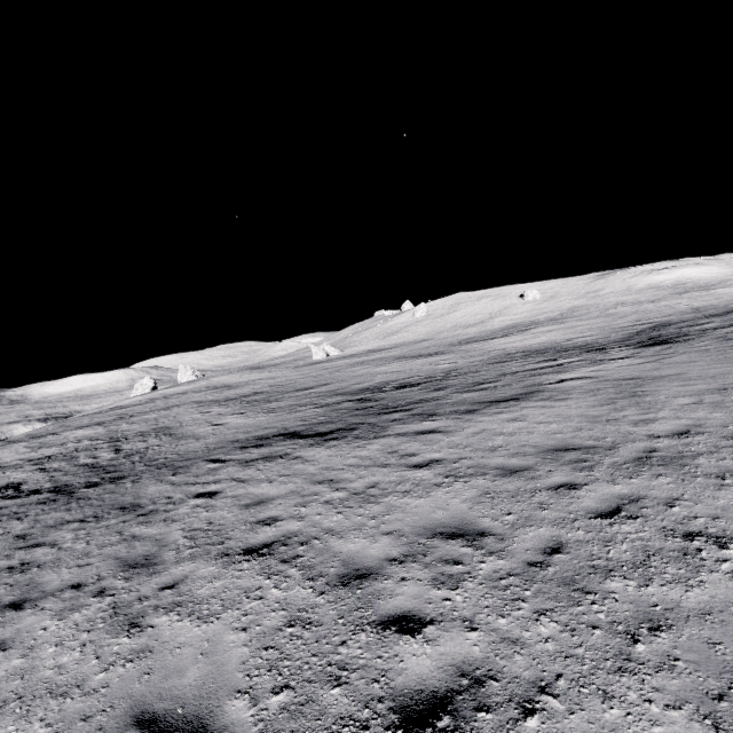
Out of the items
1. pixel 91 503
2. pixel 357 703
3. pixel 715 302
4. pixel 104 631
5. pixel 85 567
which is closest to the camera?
pixel 357 703

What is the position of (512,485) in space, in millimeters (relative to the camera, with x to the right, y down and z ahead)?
(2840, 2306, 7129)

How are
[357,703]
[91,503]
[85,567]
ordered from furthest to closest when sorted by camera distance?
[91,503] > [85,567] > [357,703]

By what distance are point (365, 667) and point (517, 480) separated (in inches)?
185

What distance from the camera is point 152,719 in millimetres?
3615

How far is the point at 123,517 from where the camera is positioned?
9273 millimetres

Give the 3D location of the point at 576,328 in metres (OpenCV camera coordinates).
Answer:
(22.08, -4.03, 38.50)

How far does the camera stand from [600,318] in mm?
42625

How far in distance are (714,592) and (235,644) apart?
5351 mm

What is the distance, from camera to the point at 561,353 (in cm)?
2405

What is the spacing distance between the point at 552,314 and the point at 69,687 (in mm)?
64372

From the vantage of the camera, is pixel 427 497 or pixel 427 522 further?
pixel 427 497

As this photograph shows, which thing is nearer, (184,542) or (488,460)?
(184,542)

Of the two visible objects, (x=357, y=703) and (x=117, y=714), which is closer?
(x=357, y=703)

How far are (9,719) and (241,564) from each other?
2.83 meters

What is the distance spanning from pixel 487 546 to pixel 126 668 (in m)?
4.81

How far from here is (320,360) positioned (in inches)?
2645

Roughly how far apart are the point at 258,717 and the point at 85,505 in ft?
33.8

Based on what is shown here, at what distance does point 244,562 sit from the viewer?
20.1 ft

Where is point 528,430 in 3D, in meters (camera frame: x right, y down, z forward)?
(4.49, 1.76, 10.16)

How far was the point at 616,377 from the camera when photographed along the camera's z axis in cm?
1441

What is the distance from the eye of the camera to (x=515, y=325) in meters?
54.7

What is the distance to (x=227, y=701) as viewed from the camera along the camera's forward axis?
366 centimetres
